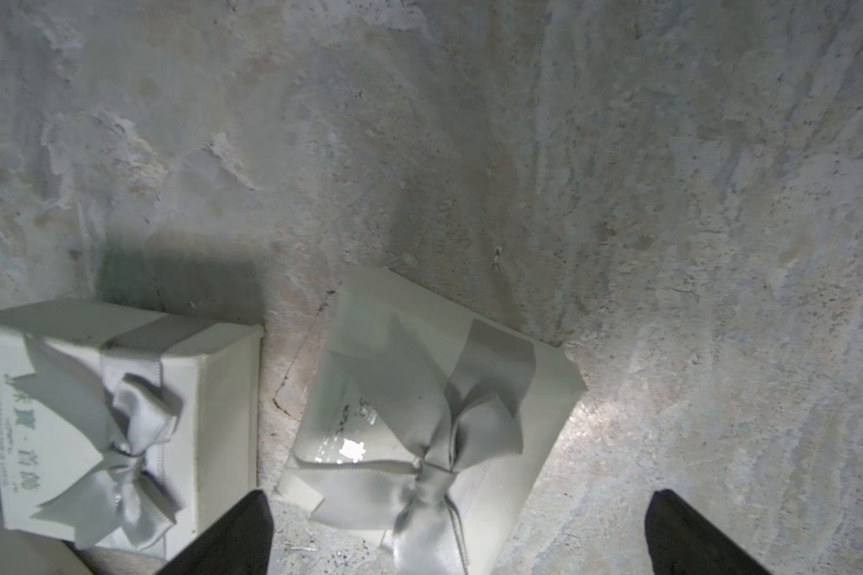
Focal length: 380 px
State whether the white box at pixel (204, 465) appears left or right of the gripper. left
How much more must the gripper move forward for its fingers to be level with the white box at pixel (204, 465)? about 25 millimetres
